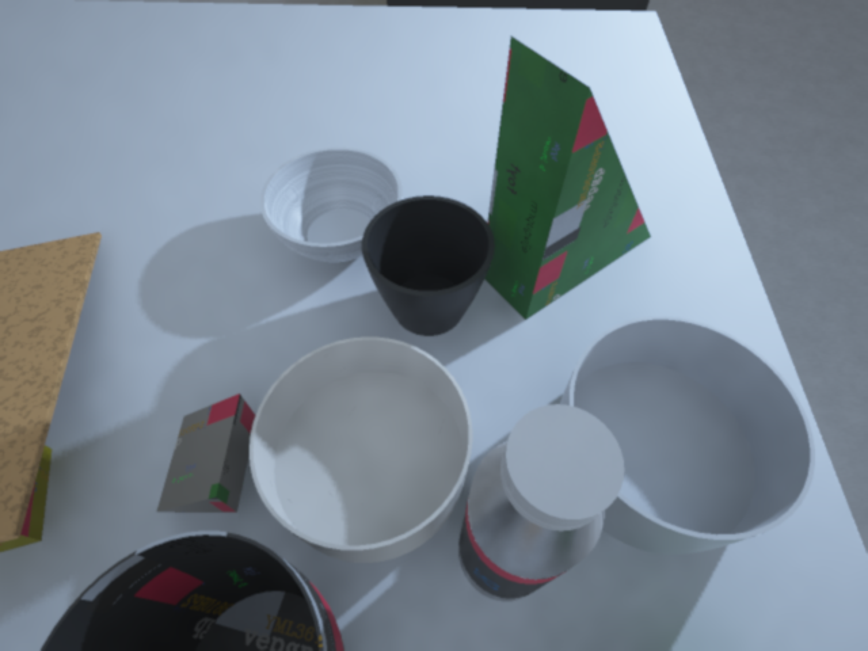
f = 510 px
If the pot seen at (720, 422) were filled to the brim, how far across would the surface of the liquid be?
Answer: Approximately 103 millimeters.
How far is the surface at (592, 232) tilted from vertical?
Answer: Approximately 0°.
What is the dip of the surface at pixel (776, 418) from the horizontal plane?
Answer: Approximately 89°.
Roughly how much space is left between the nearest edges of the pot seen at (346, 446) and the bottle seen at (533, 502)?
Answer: Approximately 7 millimeters.
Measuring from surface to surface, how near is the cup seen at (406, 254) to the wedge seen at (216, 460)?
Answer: Approximately 88 millimeters.
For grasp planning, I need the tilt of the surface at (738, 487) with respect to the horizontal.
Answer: Approximately 0°.
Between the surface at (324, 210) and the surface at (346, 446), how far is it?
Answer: Approximately 176 millimeters.
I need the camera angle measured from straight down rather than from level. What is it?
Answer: Approximately 33°.
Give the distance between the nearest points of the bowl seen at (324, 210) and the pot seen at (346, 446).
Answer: Approximately 65 millimeters.
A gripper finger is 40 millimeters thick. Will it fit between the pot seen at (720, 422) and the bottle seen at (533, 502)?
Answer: No.
